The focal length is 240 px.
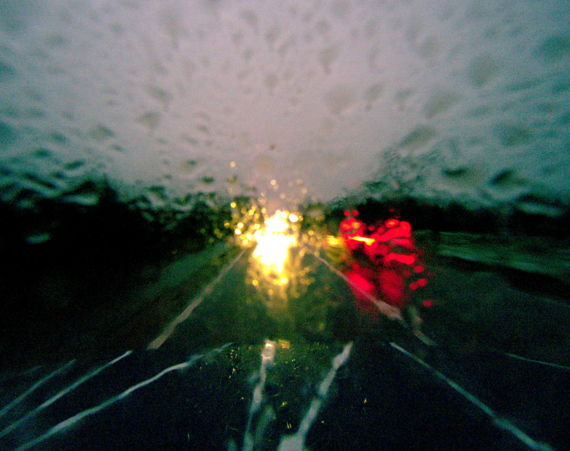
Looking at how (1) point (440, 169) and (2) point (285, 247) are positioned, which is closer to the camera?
(2) point (285, 247)

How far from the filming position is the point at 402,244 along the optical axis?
7194 mm

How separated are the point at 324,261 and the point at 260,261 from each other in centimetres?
259

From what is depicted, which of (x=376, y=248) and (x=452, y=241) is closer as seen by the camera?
(x=376, y=248)

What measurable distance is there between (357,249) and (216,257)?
7179 millimetres

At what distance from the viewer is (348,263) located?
9.05 m

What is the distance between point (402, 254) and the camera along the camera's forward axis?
715 centimetres

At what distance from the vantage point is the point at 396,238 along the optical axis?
23.8ft

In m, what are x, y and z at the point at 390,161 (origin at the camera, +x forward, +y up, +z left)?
(28.26, 7.43, -12.13)

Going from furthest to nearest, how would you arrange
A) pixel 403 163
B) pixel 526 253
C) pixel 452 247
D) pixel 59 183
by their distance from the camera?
pixel 403 163 > pixel 452 247 > pixel 526 253 > pixel 59 183

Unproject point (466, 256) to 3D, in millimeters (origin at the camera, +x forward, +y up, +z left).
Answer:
(16909, -2108, -12258)

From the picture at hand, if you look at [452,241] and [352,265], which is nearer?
[352,265]

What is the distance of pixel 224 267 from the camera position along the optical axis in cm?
928

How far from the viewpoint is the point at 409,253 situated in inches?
283

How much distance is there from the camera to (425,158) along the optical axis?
26044 mm

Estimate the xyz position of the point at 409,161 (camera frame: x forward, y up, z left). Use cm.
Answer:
(2937, 768, -1483)

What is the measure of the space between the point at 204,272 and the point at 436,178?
1034 inches

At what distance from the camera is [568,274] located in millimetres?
11517

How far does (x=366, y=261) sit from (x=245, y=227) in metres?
42.6

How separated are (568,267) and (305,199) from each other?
59.0 m

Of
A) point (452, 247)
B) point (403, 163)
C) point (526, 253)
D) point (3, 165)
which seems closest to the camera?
point (3, 165)

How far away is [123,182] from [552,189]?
325ft

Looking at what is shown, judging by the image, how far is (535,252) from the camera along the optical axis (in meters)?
19.0
